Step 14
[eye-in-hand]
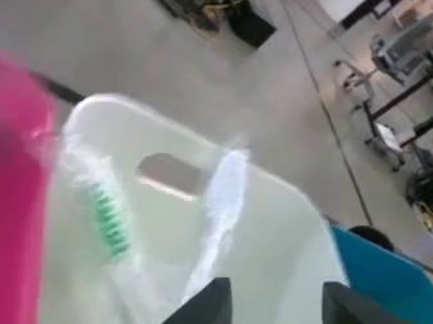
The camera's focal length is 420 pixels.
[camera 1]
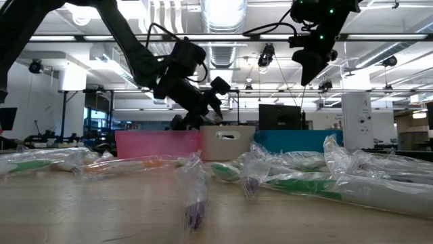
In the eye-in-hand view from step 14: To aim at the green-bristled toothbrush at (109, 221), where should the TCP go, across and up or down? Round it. left by 5 centimetres; up by 1 centimetre
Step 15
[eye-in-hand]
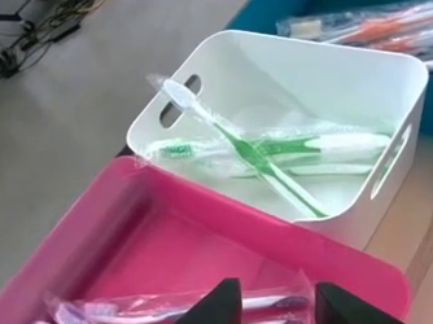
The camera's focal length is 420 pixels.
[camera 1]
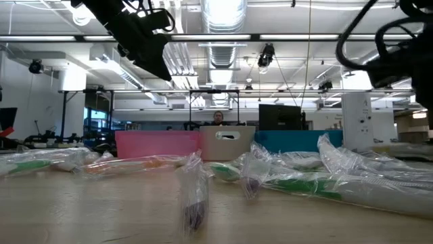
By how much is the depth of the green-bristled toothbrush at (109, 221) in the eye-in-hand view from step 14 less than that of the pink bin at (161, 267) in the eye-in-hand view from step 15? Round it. 22 centimetres
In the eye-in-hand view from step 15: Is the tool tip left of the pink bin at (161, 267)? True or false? false
